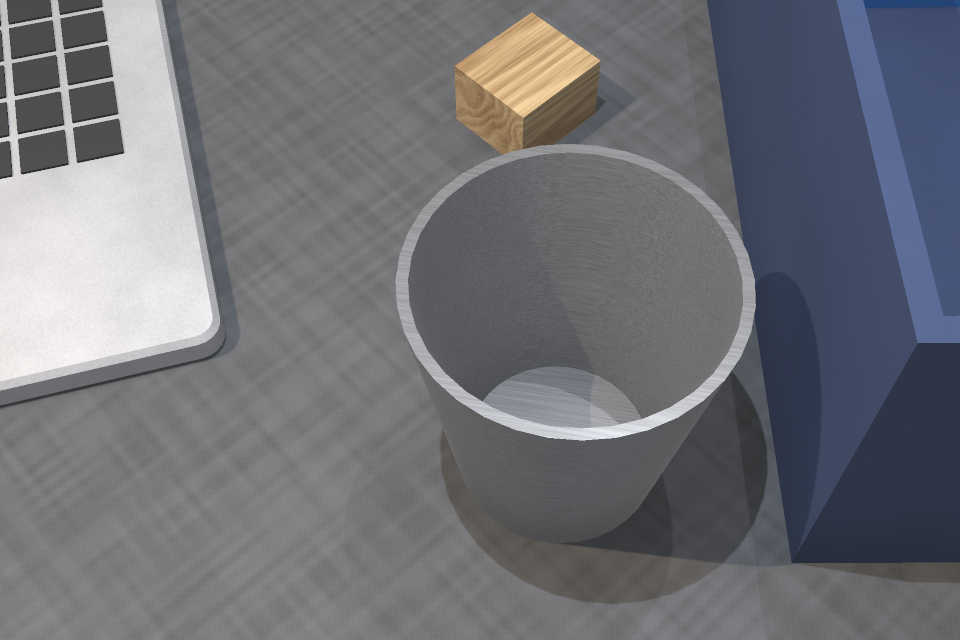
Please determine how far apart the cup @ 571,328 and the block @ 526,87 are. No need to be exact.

4 inches

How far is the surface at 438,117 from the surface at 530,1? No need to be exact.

3 inches

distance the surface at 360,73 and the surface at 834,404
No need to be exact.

9 inches

